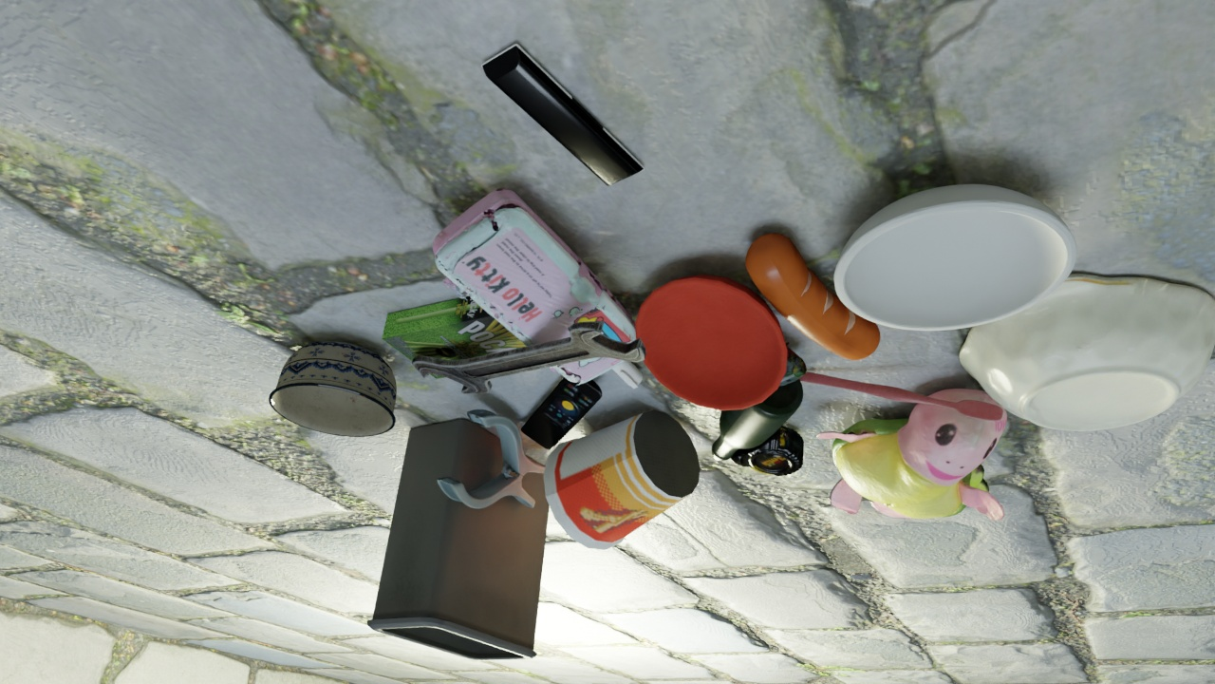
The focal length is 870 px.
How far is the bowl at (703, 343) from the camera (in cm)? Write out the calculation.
Edge pixels: (638, 337), (784, 337)
True span: about 11.4 cm
Span in pixels = 784 - 638 = 146 px
Depth = focal length * true span / span in pixels = 870 * 11.4 / 146 = 67.9 cm
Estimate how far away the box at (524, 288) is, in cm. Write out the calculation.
Edge pixels: (463, 212), (634, 387)
True span: about 18.4 cm
Span in pixels = sqrt((634 - 463)^2 + (387 - 212)^2) = 245 px
Depth = focal length * true span / span in pixels = 870 * 18.4 / 245 = 65.3 cm
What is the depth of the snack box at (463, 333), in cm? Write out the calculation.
Edge pixels: (382, 334), (526, 346)
True span: about 12.5 cm
Span in pixels = sqrt((526 - 382)^2 + (346 - 334)^2) = 144 px
Depth = focal length * true span / span in pixels = 870 * 12.5 / 144 = 75.5 cm
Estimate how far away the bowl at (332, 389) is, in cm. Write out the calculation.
Edge pixels: (269, 396), (396, 395)
True span: about 12.1 cm
Span in pixels = sqrt((396 - 269)^2 + (396 - 395)^2) = 127 px
Depth = focal length * true span / span in pixels = 870 * 12.1 / 127 = 82.9 cm
